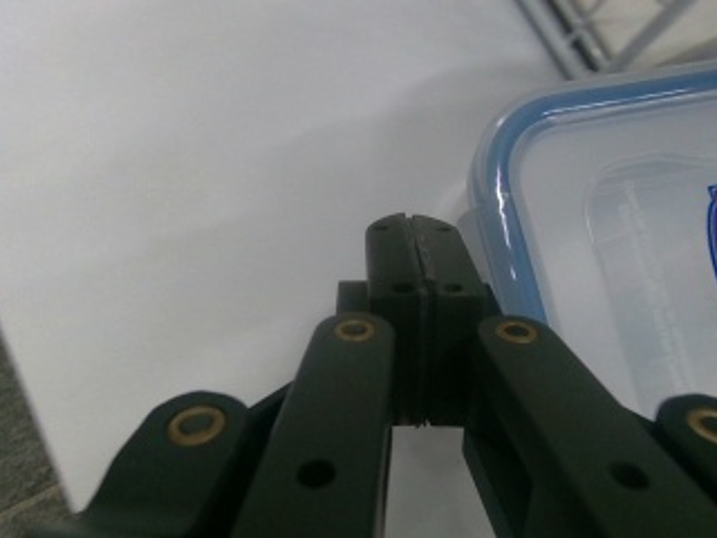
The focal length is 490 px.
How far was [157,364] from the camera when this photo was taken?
4.93 inches

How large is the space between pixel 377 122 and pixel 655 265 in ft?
0.300

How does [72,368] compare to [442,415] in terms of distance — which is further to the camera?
[72,368]

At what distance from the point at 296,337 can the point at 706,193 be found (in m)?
0.128

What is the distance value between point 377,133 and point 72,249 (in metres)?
0.090

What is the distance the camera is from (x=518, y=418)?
0.062 m

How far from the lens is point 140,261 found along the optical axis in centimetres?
12.9

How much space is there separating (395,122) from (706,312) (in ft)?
0.346

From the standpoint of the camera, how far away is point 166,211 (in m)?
0.133

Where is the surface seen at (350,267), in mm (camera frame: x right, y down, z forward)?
(-2, 0, 138)

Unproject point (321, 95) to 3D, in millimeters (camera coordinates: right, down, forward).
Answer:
(-11, -53, 147)

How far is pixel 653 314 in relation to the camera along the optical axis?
0.132m

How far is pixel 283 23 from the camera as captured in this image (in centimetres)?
15.0

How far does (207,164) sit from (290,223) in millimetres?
28

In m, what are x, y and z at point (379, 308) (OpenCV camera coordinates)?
(0.004, 0.007, 0.084)

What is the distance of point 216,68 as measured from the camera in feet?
0.473

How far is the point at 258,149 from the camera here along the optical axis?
0.460 ft

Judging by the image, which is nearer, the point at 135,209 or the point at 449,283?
the point at 449,283

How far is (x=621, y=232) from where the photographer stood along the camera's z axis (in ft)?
0.449

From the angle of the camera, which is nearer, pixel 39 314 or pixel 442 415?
pixel 442 415
